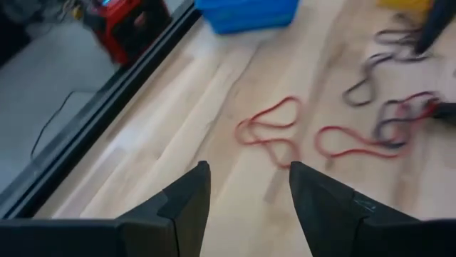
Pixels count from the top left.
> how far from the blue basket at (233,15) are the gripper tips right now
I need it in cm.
about 29.3 cm
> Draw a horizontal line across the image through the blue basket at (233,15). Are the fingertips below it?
yes
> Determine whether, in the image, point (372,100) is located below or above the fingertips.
above
